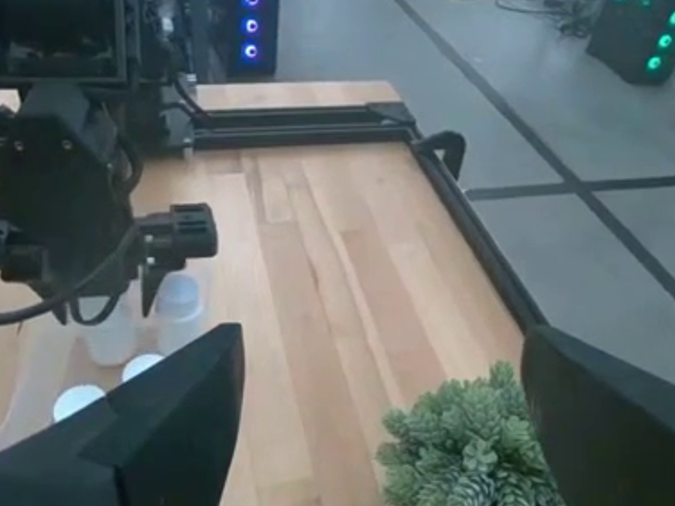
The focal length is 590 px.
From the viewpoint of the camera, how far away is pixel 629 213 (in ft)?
7.42

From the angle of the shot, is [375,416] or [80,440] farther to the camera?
[375,416]

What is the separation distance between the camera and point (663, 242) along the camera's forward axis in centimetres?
214.5

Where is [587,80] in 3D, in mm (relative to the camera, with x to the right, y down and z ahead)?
(1354, -934, 3184)

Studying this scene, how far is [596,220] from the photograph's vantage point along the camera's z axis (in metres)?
2.19

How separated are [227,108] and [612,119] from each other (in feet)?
8.28

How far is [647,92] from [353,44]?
5.207 ft

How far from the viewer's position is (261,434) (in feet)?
1.56

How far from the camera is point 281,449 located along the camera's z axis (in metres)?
0.47

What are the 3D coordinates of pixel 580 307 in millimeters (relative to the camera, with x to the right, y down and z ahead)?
(766, 171, 1842)

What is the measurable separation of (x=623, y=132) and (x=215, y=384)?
9.991 feet

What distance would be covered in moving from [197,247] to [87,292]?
9.4 centimetres

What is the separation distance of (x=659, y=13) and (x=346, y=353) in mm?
3239

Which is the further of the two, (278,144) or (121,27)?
(278,144)

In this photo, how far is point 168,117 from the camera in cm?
75.4

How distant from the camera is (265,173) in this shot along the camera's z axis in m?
0.77

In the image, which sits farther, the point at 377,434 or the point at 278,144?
the point at 278,144

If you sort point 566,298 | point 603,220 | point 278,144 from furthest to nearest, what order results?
point 603,220
point 566,298
point 278,144

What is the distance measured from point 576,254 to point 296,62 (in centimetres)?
172.9

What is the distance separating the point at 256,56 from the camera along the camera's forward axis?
2836 mm

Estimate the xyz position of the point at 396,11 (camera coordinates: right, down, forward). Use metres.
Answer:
(0.372, -1.513, 3.690)

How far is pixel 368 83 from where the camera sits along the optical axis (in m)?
0.98

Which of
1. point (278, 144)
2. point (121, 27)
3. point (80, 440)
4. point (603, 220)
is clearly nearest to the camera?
point (80, 440)
